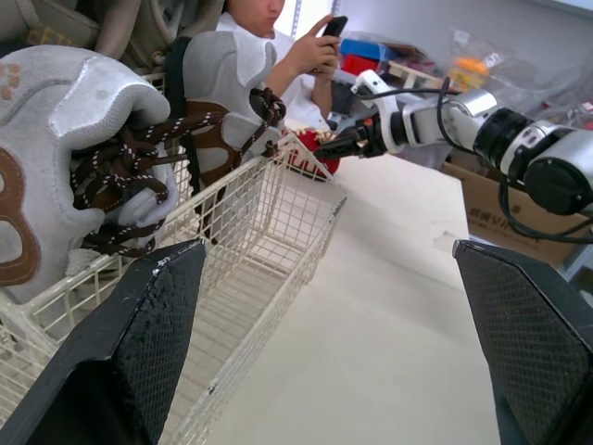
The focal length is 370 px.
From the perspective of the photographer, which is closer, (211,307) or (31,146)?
(31,146)

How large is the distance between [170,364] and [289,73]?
95.3 cm

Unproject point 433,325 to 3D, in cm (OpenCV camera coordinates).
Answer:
(14.4, 10.9, 39.2)

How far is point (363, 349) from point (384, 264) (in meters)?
0.138

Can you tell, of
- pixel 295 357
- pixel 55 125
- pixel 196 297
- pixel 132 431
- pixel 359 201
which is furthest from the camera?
pixel 359 201

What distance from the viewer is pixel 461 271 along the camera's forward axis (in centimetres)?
9.9

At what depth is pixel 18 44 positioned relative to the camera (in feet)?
0.490

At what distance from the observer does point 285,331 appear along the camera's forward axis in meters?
0.335

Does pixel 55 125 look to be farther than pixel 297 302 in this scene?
No

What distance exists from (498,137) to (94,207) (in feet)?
1.297

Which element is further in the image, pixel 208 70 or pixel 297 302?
pixel 297 302

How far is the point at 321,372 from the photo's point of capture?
311 millimetres

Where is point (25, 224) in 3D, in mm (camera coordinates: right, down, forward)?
(-103, 0, 136)

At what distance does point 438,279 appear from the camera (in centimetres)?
46.1

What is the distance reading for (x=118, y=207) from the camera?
15.4cm

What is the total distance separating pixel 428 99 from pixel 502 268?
0.435 meters

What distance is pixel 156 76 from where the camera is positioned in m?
0.236

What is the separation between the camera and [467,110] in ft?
1.347

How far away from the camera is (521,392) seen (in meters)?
0.072

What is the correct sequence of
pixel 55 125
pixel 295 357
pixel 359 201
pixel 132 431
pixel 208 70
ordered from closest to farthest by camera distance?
1. pixel 132 431
2. pixel 55 125
3. pixel 208 70
4. pixel 295 357
5. pixel 359 201

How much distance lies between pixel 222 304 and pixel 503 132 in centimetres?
34.0

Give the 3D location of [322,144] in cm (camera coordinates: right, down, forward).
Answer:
(3.6, -11.9, 55.2)

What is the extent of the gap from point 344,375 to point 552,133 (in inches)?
12.29
